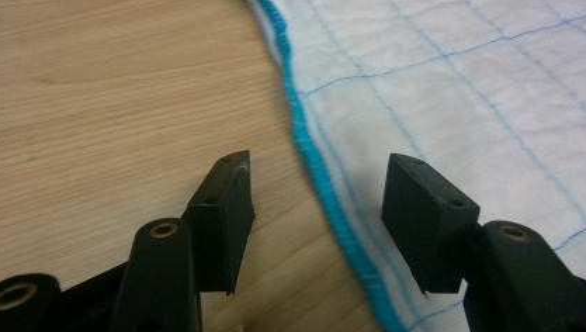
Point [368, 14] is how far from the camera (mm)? 171 mm
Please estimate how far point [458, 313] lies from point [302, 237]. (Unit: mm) 54 mm
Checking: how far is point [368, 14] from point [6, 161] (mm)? 181 mm
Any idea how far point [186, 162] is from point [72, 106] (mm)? 58 mm
